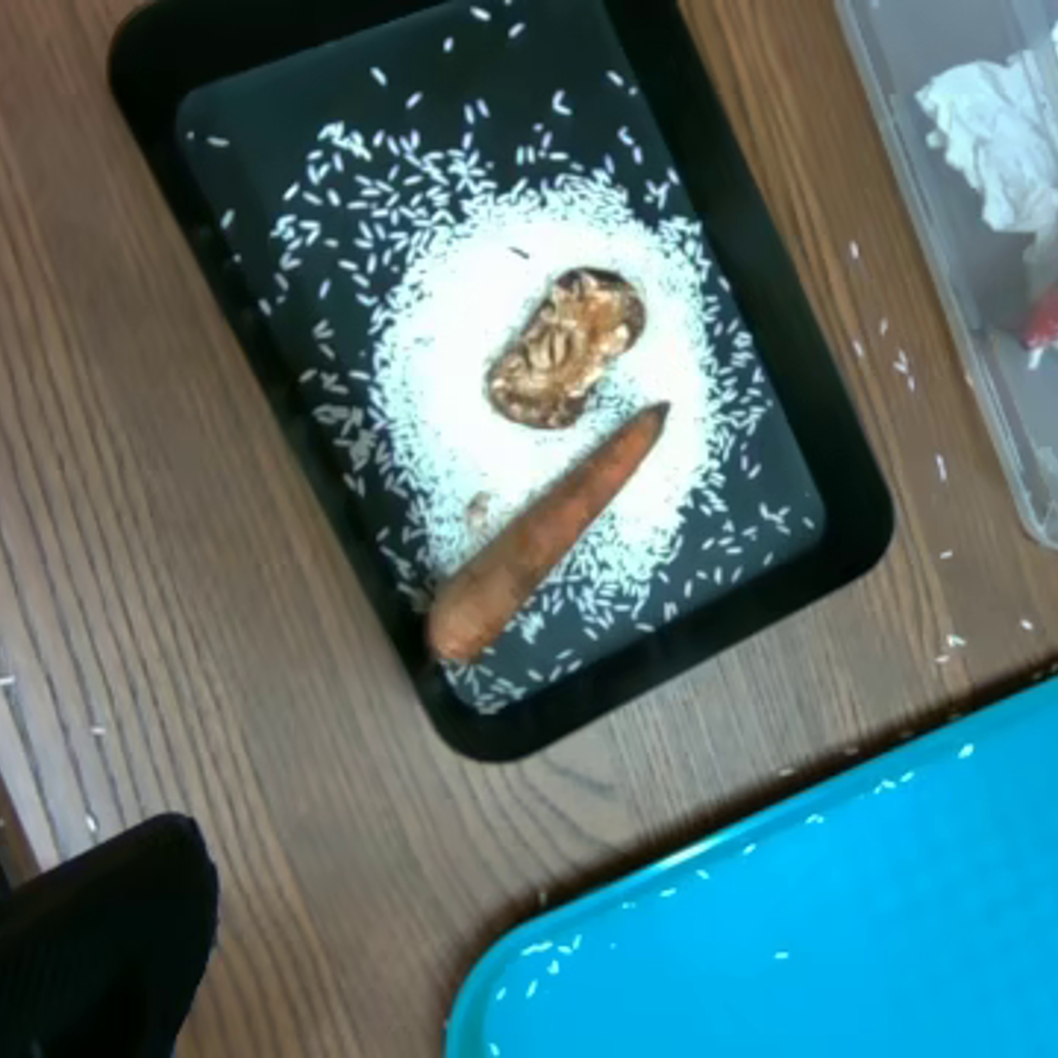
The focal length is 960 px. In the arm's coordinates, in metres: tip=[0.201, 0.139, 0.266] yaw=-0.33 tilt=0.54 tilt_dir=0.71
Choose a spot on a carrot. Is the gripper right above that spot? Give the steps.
Carrot: pixel (498, 583)
Where the gripper would land: (466, 629)
Gap right in the image ~ 0.011 m
Gap up in the image ~ 0.017 m
Image right, in the arm's axes = (cos(yaw), sin(yaw)) = (cos(-0.33), sin(-0.33)) = (0.946, -0.324)
Image up, in the arm's axes = (-sin(yaw), cos(yaw)) = (0.324, 0.946)
Move = gap right * image right + gap up * image up = 0.011 * (0.946, -0.324) + 0.017 * (0.324, 0.946) = (0.016, 0.013) m
Target = tip + move = (0.201, 0.139) + (0.016, 0.013) = (0.217, 0.152) m
Length of the move = sqrt(0.016**2 + 0.013**2) = 0.021 m
Lined up (within 0.02 m)? 0.021 >= 0.02, so no
